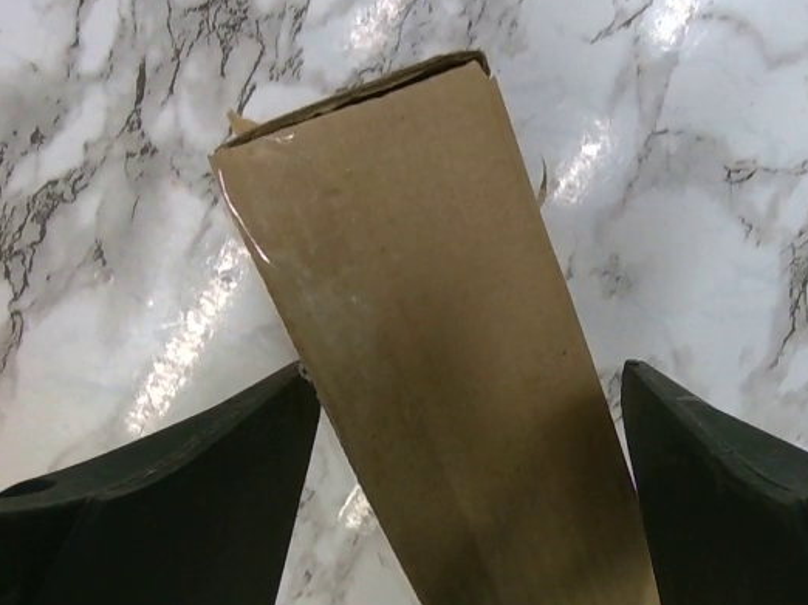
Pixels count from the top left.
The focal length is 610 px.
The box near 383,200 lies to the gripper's left.
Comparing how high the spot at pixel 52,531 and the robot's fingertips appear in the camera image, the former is lower.
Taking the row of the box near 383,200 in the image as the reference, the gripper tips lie below it.
